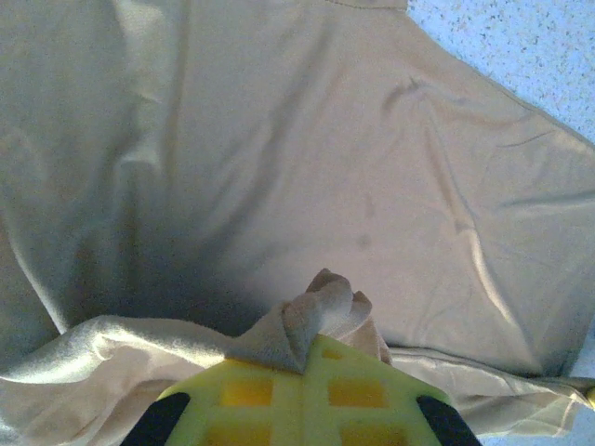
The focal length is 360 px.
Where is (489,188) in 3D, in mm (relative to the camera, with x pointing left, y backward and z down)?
(-155, -291, -28)

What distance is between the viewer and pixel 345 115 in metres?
0.221

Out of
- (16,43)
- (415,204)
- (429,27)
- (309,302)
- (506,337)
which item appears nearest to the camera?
(309,302)

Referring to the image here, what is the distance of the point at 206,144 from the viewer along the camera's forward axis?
19.1 centimetres

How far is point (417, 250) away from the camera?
27.5 centimetres

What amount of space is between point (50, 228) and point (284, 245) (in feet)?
0.404

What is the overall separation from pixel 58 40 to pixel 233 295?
15.4 centimetres

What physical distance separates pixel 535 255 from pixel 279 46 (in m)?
0.306

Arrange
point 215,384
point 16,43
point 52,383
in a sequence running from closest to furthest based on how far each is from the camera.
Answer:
point 215,384 < point 16,43 < point 52,383

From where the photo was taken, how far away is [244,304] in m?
0.225

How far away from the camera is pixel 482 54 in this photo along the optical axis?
0.829 feet

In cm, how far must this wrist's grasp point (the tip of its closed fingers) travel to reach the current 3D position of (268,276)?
13.5

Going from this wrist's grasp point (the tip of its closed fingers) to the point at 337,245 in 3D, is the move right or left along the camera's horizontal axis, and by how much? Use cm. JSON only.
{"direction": "right", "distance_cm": 2.6}

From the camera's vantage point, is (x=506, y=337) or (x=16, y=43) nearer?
(x=16, y=43)

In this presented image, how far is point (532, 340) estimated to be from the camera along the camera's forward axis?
37.8 cm

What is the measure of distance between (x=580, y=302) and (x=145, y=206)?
0.459m

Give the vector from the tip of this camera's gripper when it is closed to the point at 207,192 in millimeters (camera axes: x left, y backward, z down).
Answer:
(50, -105, -51)

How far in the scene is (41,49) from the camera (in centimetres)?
15.3

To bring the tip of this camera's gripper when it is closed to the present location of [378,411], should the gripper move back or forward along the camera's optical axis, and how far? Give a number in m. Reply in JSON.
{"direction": "back", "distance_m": 0.035}

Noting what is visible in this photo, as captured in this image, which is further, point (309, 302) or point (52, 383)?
point (52, 383)

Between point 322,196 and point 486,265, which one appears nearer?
point 322,196

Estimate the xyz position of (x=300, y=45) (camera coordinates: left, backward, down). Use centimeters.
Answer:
(-0.2, -19.9, -9.7)

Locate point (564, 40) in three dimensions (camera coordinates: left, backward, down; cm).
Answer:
(-21.1, -28.3, -14.4)

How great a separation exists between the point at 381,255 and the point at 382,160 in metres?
0.069

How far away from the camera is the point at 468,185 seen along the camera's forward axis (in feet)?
0.917

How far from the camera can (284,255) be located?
22.8 cm

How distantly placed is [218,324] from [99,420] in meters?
0.080
